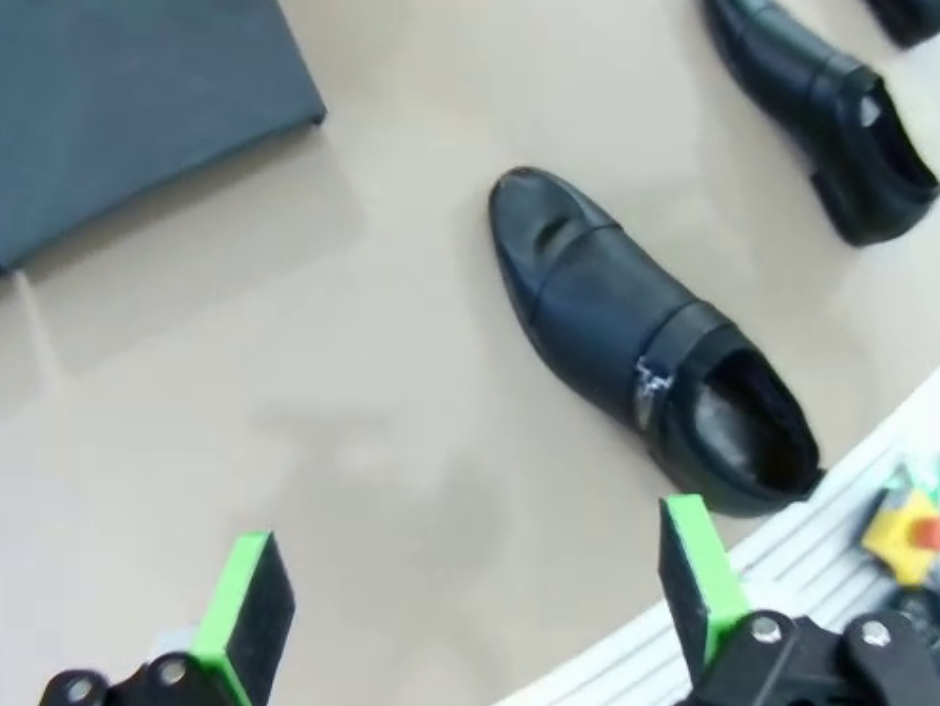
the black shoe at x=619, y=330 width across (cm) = 8.9
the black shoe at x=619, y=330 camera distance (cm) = 39.0
